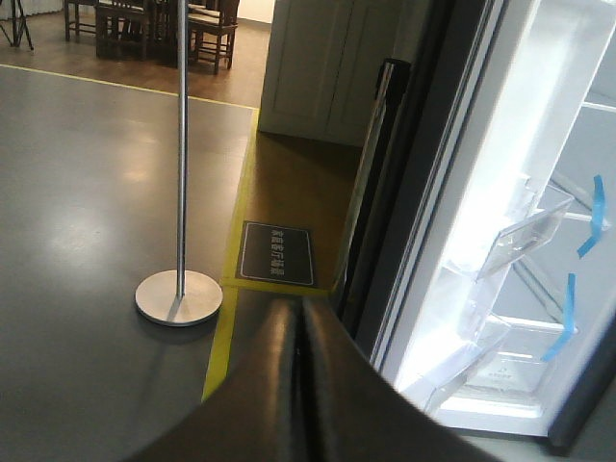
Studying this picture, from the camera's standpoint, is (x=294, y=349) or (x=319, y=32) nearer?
(x=294, y=349)

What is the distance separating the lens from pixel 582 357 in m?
1.167

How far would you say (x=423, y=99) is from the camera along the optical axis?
61.3cm

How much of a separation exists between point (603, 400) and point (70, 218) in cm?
197.0

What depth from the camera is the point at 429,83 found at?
0.601 meters

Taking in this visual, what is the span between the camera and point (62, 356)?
1.369 metres

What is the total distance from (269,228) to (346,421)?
6.801 ft

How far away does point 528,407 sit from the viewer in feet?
4.185

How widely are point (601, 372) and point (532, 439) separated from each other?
299 mm

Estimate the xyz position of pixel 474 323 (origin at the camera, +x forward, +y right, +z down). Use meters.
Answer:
(0.945, 0.352, 0.227)

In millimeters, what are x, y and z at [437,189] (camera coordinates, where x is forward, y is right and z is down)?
(623, 185, -26)

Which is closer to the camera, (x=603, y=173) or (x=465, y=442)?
(x=465, y=442)

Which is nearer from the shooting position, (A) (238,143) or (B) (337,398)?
(B) (337,398)

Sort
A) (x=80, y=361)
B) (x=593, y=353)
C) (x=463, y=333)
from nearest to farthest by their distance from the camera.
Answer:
(x=463, y=333)
(x=593, y=353)
(x=80, y=361)

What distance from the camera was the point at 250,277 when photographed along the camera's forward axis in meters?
1.778

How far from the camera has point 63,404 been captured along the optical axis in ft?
4.041

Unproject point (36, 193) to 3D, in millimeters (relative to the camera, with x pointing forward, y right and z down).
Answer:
(2205, -1195, -71)

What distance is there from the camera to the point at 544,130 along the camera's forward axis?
781 mm

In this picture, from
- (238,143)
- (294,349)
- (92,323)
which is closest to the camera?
(294,349)

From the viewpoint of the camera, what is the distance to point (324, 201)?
98.50 inches

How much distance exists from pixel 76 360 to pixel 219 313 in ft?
1.425

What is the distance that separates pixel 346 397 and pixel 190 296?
5.067 ft

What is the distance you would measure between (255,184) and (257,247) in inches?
26.28
